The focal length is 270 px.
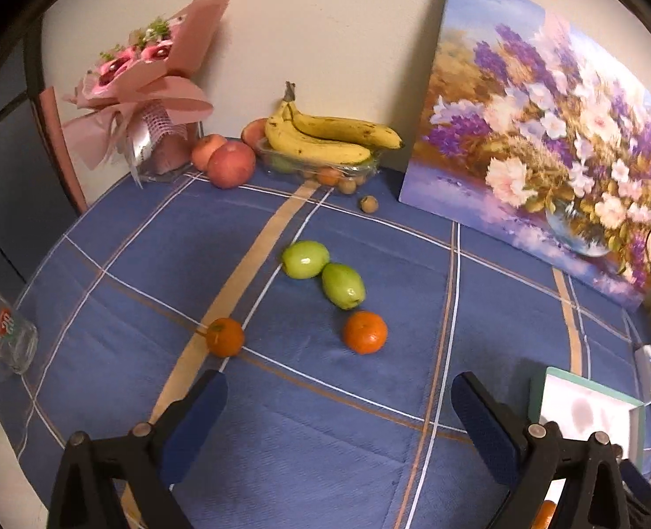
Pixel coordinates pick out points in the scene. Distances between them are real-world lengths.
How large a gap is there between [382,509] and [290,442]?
0.323 ft

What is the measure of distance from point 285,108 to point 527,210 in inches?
16.28

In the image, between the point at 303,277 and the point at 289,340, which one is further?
the point at 303,277

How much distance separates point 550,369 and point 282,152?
1.476 ft

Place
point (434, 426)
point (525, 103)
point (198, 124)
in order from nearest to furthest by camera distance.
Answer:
1. point (434, 426)
2. point (525, 103)
3. point (198, 124)

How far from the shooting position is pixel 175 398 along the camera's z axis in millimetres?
200

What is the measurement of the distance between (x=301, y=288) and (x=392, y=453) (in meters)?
0.187

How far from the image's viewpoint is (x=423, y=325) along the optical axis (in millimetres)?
263

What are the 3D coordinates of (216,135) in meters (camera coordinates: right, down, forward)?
(-0.193, -0.233, 0.416)

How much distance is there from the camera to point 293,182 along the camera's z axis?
415 millimetres

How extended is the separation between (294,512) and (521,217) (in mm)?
463

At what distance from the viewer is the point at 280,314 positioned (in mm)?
265

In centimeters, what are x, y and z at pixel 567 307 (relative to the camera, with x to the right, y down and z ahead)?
(36.8, 5.5, 28.6)

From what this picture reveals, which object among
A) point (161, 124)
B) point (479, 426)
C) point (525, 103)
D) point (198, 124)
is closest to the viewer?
point (479, 426)

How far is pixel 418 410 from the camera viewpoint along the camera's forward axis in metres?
0.207

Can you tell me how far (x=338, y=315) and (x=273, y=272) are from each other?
3.49 inches

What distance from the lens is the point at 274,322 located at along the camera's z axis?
25.9 centimetres

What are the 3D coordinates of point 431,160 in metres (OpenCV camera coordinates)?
(0.149, -0.152, 0.347)

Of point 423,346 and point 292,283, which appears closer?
point 423,346

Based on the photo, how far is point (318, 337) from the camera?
0.823ft

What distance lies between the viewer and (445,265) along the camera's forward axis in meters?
0.317

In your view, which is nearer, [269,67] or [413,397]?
[413,397]

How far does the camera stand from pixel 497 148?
0.298 m
